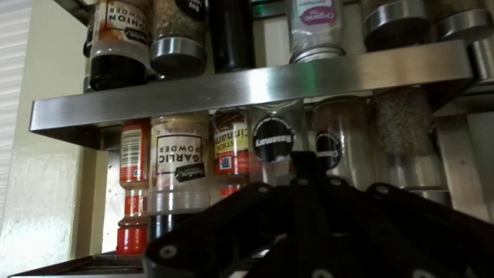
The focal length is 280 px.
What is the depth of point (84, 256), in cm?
26.4
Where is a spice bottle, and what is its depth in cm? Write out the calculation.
Location: (177, 54)
Edges: (153, 38), (205, 38)
Span in pixels = 205 - 153 = 52 px
Actual span ≈ 3.9 cm
Distance = focal length * actual span / span in pixels = 280 * 3.9 / 52 = 21.0 cm
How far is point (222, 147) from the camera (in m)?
0.223
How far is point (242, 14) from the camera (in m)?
0.239
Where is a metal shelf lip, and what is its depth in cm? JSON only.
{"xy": [426, 64], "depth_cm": 17.0}
